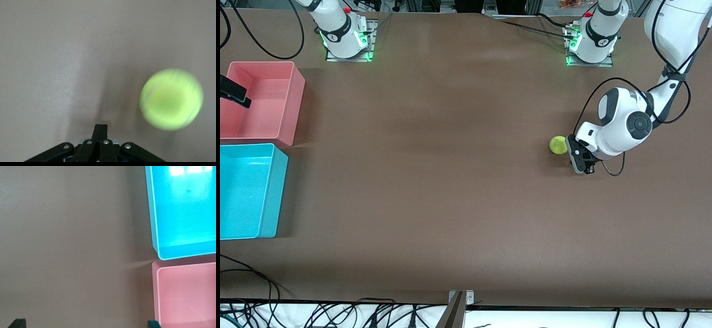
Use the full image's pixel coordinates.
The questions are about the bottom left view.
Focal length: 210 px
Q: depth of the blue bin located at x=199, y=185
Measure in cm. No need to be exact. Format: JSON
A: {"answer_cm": 57}
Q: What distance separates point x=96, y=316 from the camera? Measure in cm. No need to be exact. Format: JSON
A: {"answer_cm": 62}
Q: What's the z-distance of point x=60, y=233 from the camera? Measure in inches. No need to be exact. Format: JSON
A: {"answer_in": 23}
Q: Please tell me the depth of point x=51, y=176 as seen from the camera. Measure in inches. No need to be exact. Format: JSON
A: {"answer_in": 22}
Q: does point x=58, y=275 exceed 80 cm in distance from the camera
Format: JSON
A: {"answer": false}
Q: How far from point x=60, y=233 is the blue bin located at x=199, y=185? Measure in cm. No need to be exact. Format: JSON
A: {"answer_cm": 40}
